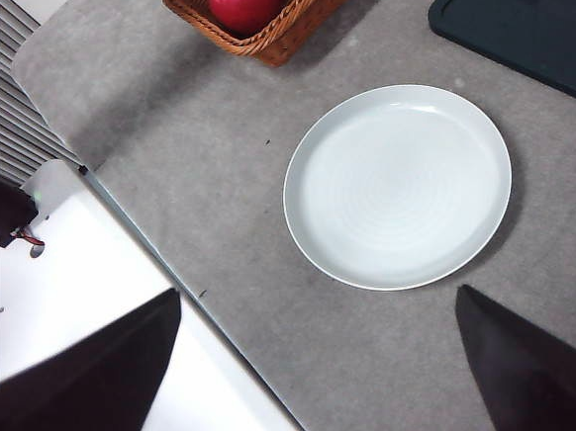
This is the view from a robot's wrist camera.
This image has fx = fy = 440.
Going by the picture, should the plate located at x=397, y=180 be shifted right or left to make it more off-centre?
right
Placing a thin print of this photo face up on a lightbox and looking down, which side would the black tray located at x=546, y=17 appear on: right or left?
right
